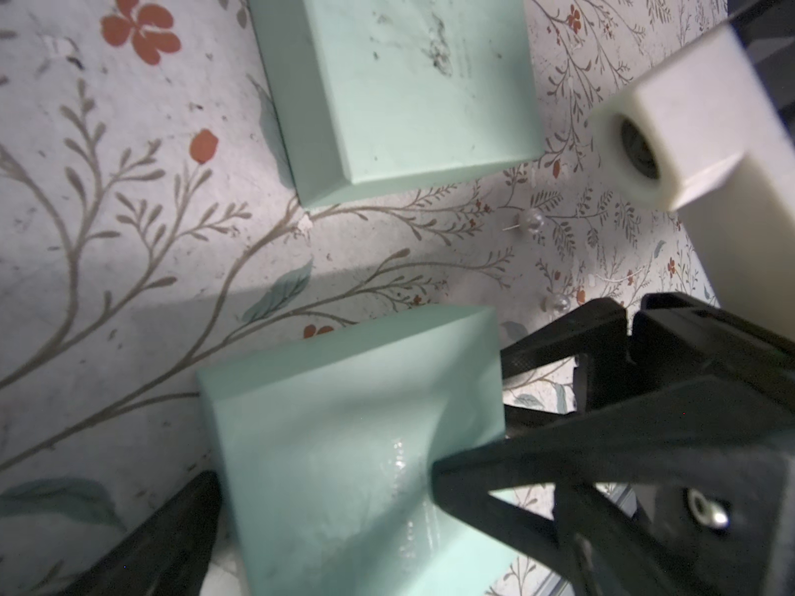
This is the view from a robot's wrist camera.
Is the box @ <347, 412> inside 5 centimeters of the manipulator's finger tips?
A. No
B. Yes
B
